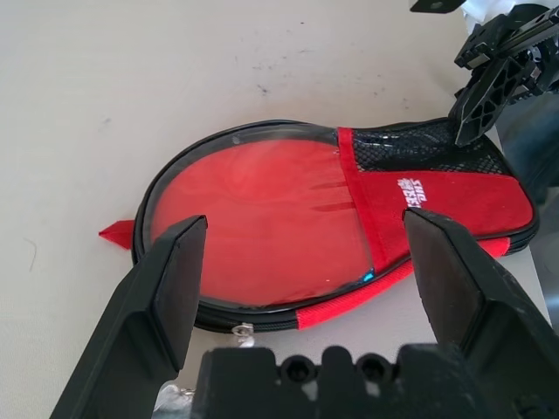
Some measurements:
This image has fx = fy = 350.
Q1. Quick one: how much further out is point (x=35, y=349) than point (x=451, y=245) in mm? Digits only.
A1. 115

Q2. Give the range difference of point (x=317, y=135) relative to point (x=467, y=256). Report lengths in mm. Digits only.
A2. 221

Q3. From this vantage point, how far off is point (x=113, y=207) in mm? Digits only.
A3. 278

